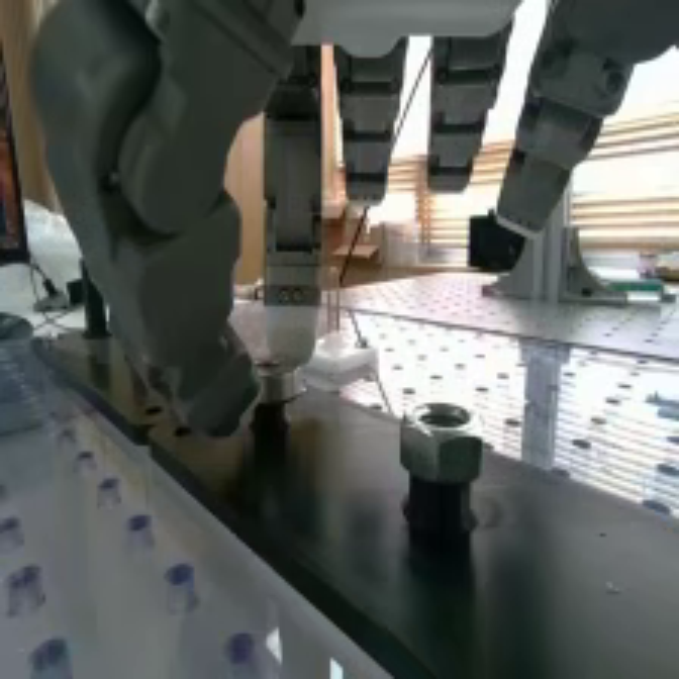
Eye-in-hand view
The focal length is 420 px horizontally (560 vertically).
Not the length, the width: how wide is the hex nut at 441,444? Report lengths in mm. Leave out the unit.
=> 18
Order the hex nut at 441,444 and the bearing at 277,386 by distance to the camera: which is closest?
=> hex nut
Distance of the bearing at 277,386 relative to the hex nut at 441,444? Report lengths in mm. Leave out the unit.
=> 65
